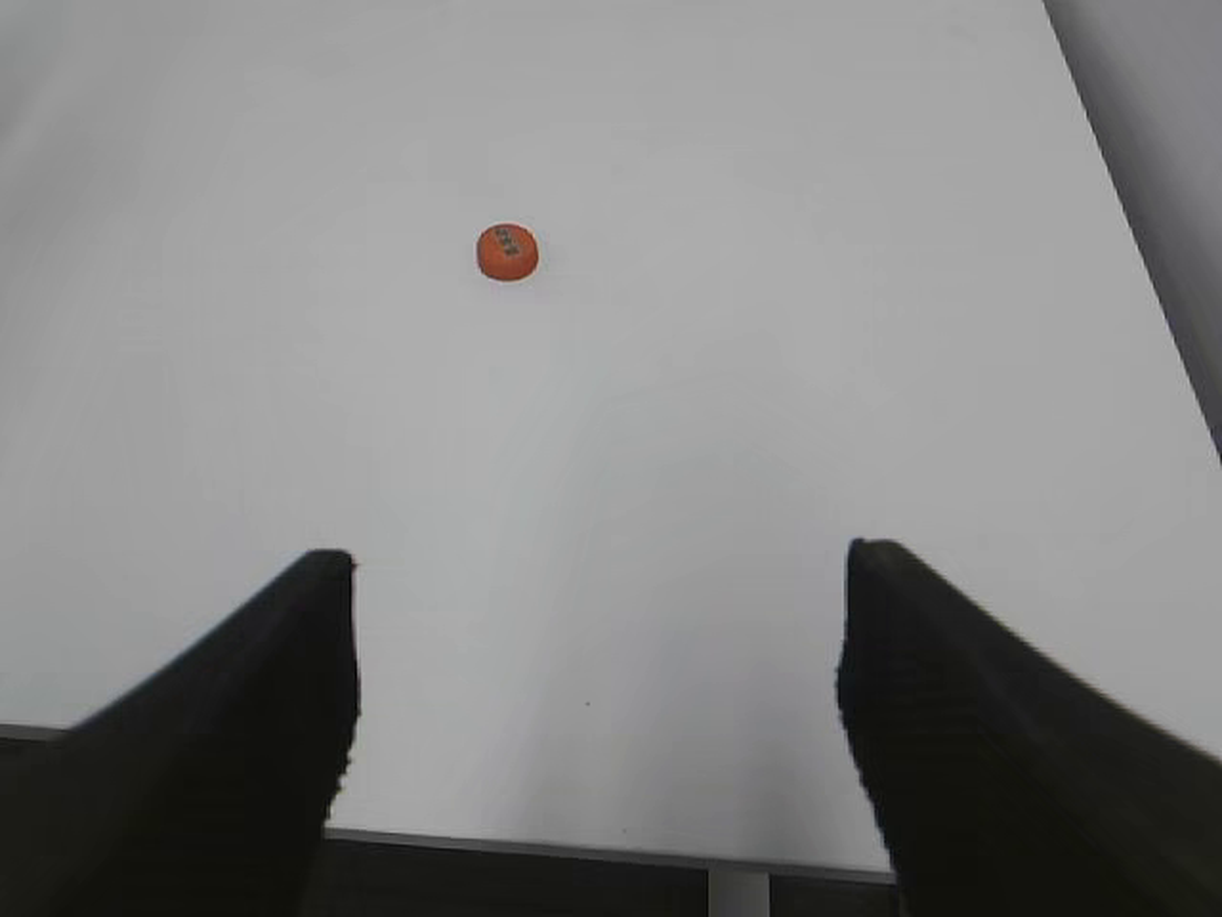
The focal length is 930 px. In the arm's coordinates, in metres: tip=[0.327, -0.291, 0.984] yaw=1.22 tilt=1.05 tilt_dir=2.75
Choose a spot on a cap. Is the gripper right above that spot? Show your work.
Cap: pixel (505, 253)
Where the gripper would land: (552, 909)
Gap right in the image ≈ -0.029 m
Gap up in the image ≈ 0.284 m
Image right, in the arm's axes = (cos(yaw), sin(yaw)) = (cos(1.22), sin(1.22)) = (0.344, 0.939)
Image up, in the arm's axes = (-sin(yaw), cos(yaw)) = (-0.939, 0.344)
Move = gap right * image right + gap up * image up = -0.029 * (0.344, 0.939) + 0.284 * (-0.939, 0.344) = (-0.277, 0.070) m
Goal = tip + move = (0.327, -0.291) + (-0.277, 0.070) = (0.050, -0.221) m
Distance to move = sqrt((-0.277)^2 + 0.070^2) = 0.286 m
Lined up (within 0.02 m)? 0.286 >= 0.02, so no
